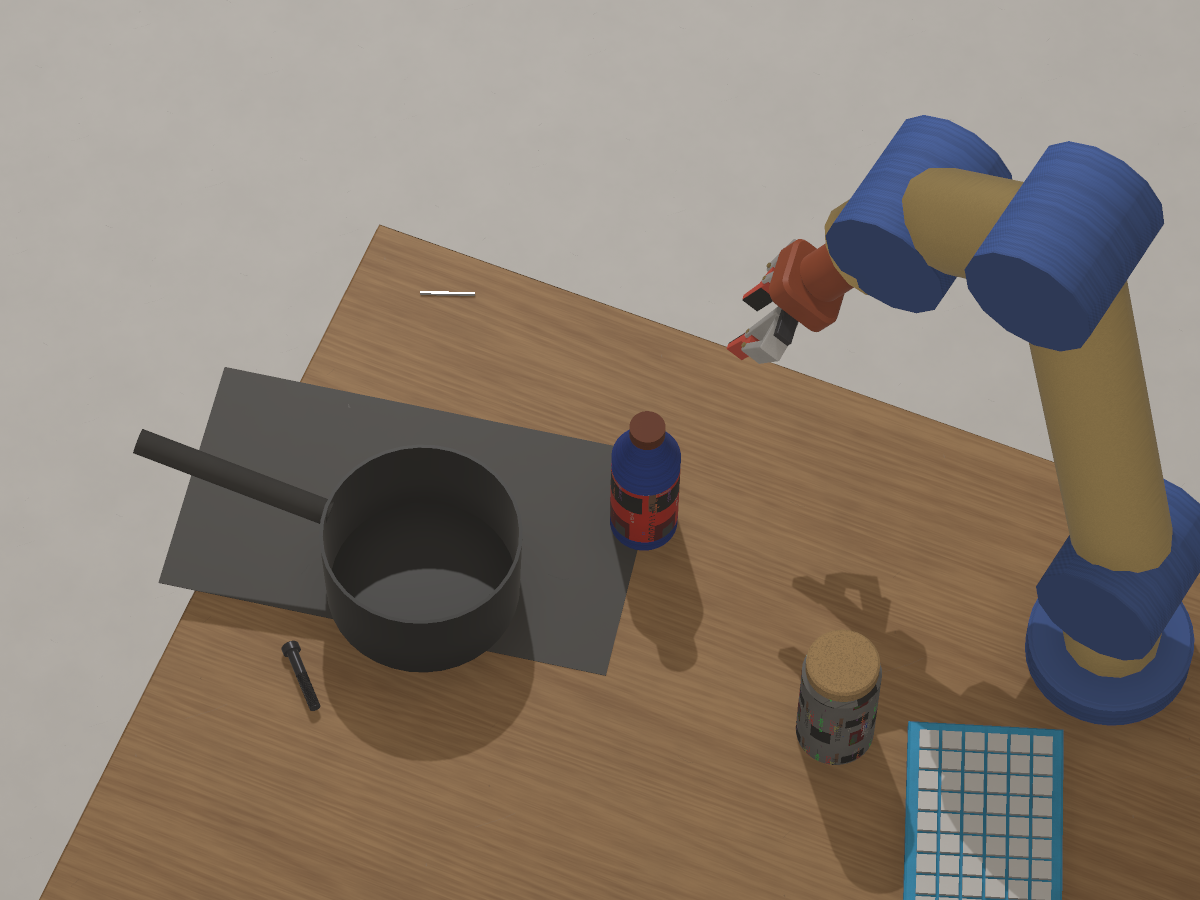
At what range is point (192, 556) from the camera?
161.52 inches

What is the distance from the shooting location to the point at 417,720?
158.65 inches

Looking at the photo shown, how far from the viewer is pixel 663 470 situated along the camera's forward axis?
4007mm

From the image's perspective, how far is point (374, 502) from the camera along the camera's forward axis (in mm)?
4103

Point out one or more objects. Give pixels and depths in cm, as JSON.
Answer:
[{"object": "pot", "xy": [398, 547], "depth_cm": 410.5}, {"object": "bottle", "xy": [645, 484], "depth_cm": 401.0}]

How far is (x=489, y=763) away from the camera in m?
4.01

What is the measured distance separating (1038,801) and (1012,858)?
2.19 inches

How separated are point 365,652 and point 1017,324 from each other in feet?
2.38

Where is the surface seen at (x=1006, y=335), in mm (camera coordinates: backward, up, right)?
(-5021, 120, 425)

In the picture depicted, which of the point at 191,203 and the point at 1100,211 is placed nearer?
the point at 1100,211

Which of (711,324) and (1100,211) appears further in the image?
(711,324)

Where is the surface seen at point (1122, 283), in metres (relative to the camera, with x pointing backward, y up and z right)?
(-3.582, 0.124, 0.390)

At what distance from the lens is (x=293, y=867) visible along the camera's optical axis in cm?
396.2

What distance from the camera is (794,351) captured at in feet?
16.43

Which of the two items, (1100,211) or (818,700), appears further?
(818,700)

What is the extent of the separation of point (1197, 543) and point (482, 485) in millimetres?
609

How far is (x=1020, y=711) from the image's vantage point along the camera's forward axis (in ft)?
13.26

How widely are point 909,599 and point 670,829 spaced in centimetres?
29.8
